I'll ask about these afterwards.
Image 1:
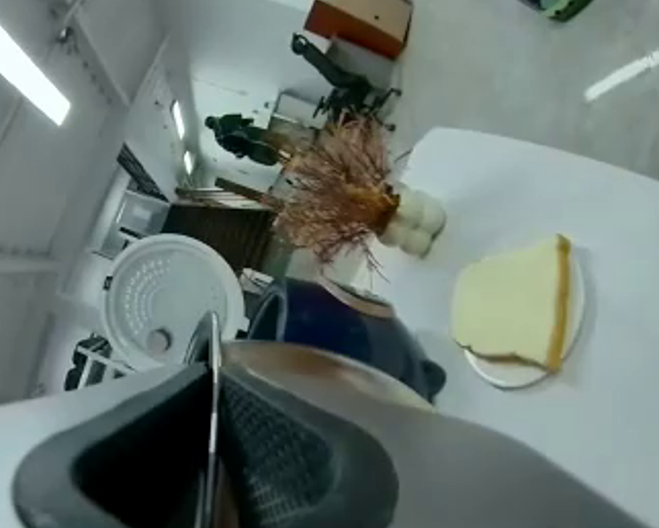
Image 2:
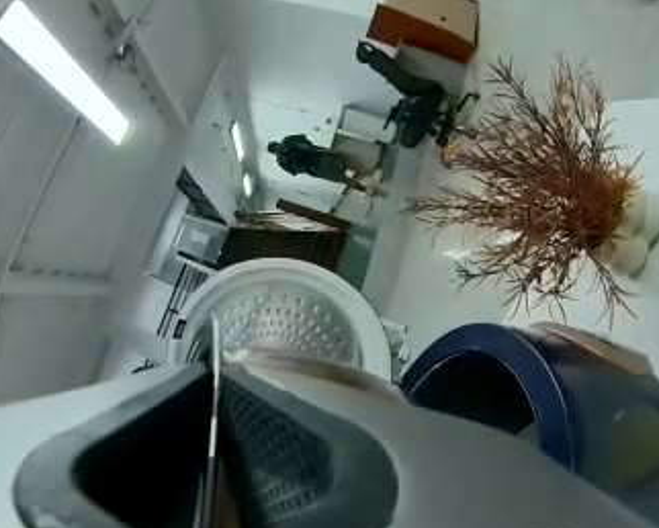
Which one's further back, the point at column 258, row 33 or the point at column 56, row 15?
The point at column 258, row 33
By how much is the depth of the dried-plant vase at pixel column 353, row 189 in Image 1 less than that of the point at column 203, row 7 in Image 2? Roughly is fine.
200 cm
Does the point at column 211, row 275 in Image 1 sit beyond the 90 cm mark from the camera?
No
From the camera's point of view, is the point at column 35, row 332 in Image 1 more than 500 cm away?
No
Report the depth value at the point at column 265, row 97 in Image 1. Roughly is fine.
390 cm
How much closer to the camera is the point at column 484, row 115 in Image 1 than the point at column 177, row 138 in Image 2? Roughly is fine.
133 cm
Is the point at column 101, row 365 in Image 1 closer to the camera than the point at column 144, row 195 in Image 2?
Yes
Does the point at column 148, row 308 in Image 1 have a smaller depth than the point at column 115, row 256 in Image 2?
Yes
